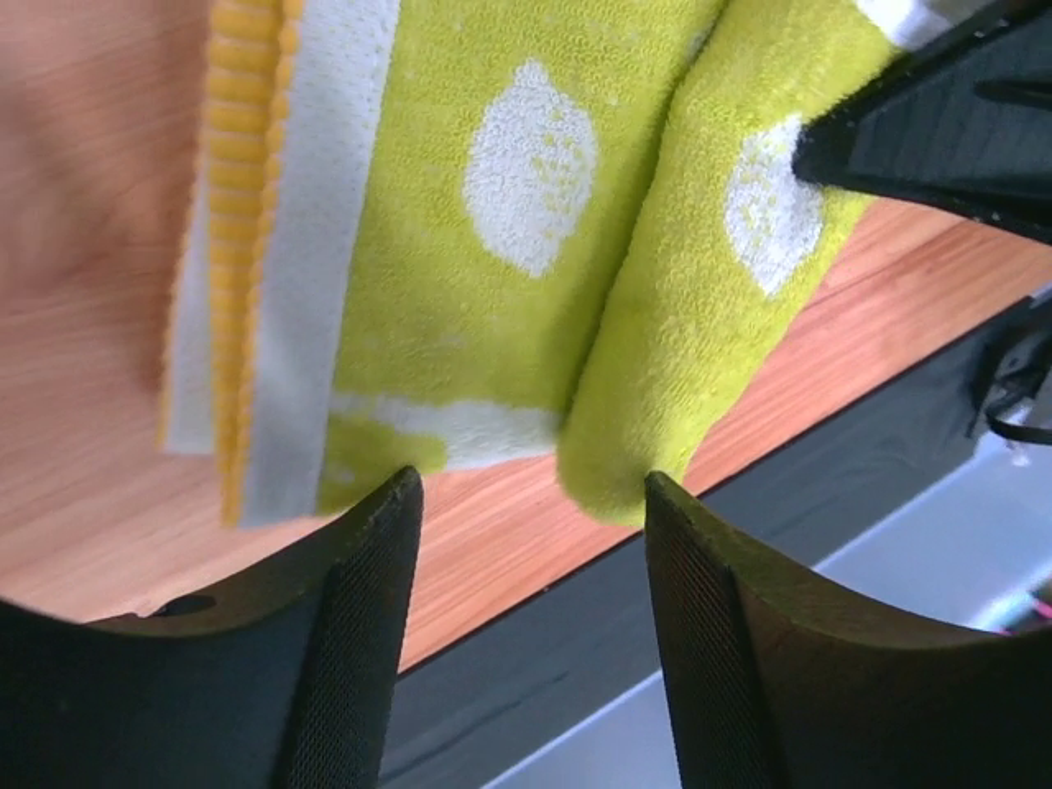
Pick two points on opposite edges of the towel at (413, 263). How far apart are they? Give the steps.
Real span: about 13.0 cm
Opposite edges: (179, 263), (829, 263)
Span in pixels = 829 - 179 = 650 px
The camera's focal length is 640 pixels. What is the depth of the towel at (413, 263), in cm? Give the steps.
Distance = focal length * real span / span in pixels = 640 * 13.0 / 650 = 12.8 cm
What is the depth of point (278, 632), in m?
0.07
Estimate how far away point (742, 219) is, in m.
0.13
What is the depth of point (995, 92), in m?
0.11
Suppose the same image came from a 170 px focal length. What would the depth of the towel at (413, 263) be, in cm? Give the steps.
Distance = focal length * real span / span in pixels = 170 * 13.0 / 650 = 3.4 cm
